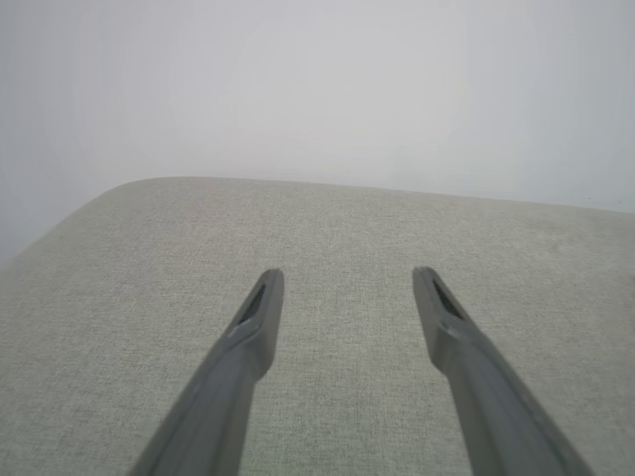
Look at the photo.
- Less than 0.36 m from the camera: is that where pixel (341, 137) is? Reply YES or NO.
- NO
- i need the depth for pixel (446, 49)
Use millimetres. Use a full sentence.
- Pixel (446, 49) lies at roughly 495 mm from the camera.
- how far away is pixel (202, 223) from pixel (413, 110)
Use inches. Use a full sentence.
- A straight line from pixel (413, 110) to pixel (202, 223) would be 15.8 in long.
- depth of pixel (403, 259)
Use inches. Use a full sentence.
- Pixel (403, 259) appears at a camera distance of 12.0 in.
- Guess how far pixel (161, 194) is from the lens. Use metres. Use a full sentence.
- The camera sees pixel (161, 194) at a depth of 0.438 m.
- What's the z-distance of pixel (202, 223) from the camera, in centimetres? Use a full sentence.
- In this image, the depth of pixel (202, 223) is roughly 36.6 cm.
